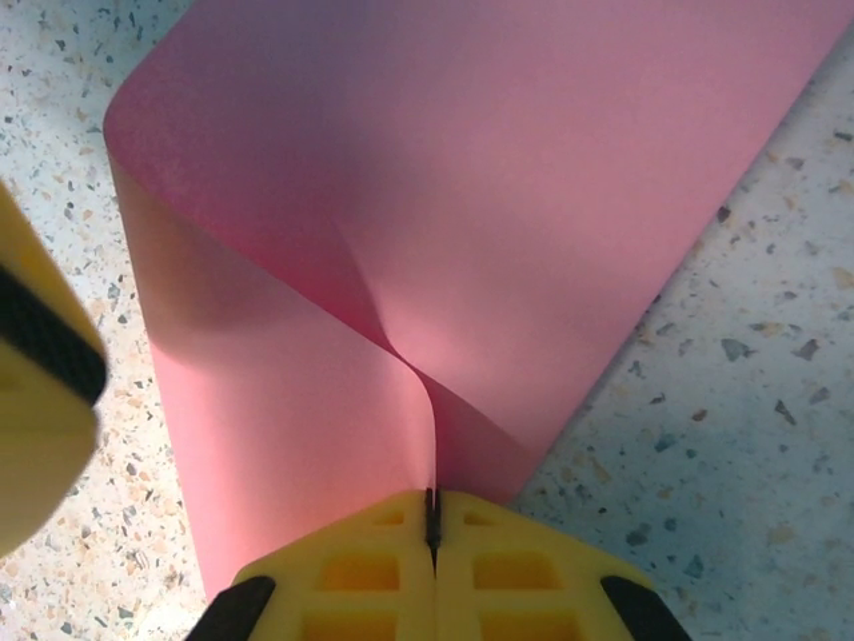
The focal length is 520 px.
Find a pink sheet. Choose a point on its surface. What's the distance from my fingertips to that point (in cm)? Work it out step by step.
Where the fingertips would meet: at (436, 520), depth ≈ 9.3 cm
Pink sheet: at (407, 214), depth ≈ 9.2 cm
Forward = object depth - fingertip depth = 9.2 - 9.3 = -0.1 cm
Right of the fingertips ≈ -0.5 cm
Down from the fingertips ≈ -5.4 cm
Straight-line distance = sqrt(forward^2 + right^2 + down^2) = sqrt((-0.1)^2 + (-0.5)^2 + (-5.4)^2) = 5.4 cm
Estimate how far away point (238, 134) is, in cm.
10.0
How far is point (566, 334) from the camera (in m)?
0.09
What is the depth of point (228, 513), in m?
0.10
